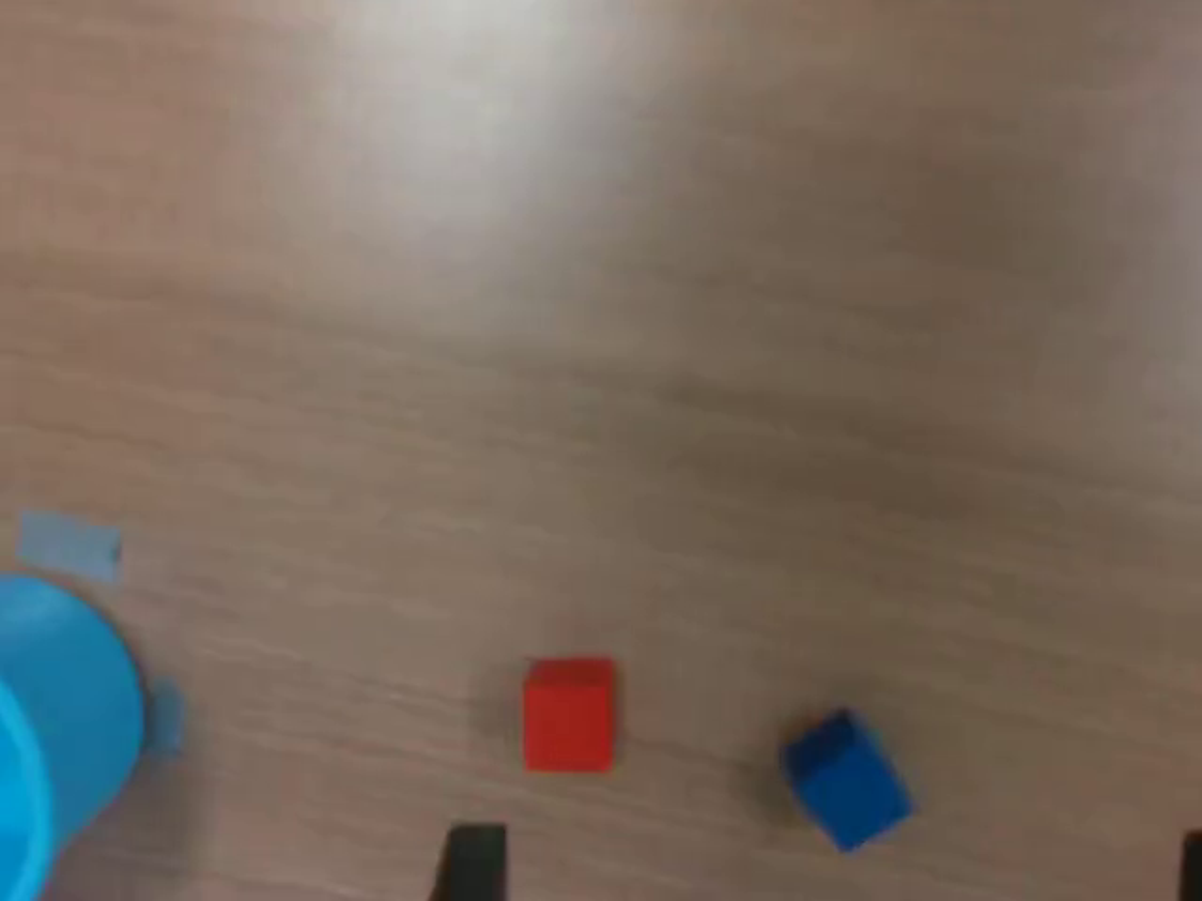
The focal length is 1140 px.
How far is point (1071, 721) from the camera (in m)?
0.347
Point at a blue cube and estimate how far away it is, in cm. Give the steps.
Location: (846, 779)
Opposite edges: (811, 731), (878, 833)
Apparent size = √((878 − 811)² + (833 − 731)²) = 122 px
True size ≈ 3.4 cm
Depth = focal length × true size ÷ apparent size = 1140 × 3.4 ÷ 122 = 31.8 cm
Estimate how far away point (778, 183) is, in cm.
33.3
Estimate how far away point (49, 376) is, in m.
0.355
